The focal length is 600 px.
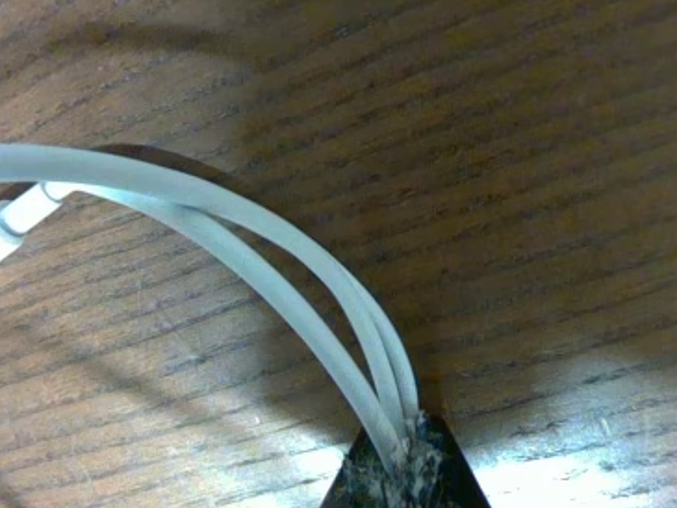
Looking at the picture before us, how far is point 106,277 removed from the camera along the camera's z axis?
9.8 cm

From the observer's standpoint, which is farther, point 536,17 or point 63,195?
point 63,195

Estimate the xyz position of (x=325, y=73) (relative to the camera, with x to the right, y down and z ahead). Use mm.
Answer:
(-2, -24, 81)

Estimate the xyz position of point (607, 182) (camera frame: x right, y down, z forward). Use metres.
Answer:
(0.036, -0.009, 0.077)

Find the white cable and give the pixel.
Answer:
[210,217]

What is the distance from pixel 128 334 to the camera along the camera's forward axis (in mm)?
101

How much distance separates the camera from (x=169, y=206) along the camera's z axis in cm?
9.0

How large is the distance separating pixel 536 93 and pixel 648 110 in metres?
0.014

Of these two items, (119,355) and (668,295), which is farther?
(119,355)

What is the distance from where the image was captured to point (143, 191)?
8.6cm

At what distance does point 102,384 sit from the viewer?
10.5 cm

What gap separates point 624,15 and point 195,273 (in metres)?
0.069

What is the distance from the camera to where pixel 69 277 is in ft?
0.327

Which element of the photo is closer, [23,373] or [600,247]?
[600,247]

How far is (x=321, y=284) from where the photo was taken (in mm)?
91

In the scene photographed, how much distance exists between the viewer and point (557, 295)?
0.272 ft

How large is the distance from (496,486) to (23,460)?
86 millimetres
